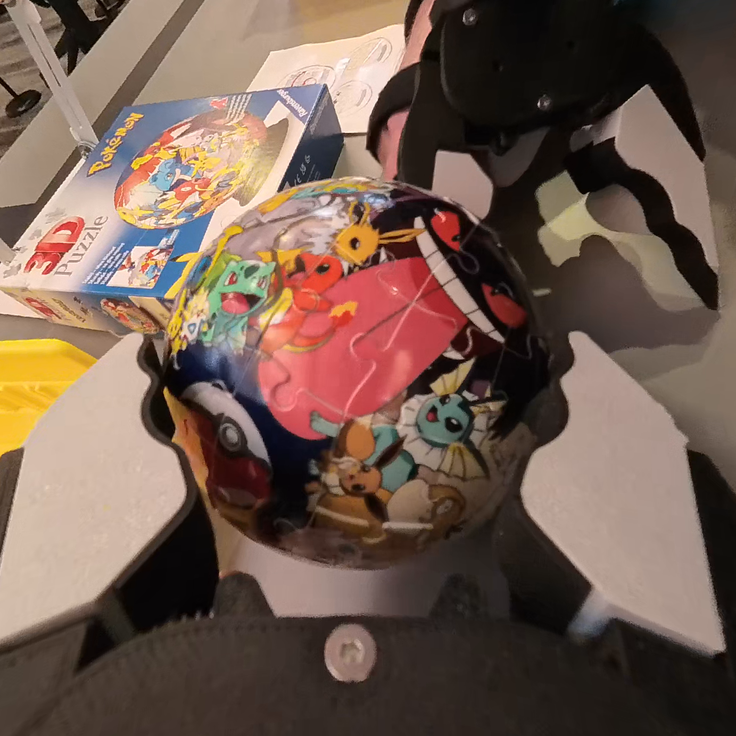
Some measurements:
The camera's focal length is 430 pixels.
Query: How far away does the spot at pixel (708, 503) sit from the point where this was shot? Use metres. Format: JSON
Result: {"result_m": 0.073}
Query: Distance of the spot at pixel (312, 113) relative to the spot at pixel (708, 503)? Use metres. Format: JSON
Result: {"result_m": 0.306}
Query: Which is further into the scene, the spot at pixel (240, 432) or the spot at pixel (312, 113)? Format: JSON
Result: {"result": "spot at pixel (312, 113)"}
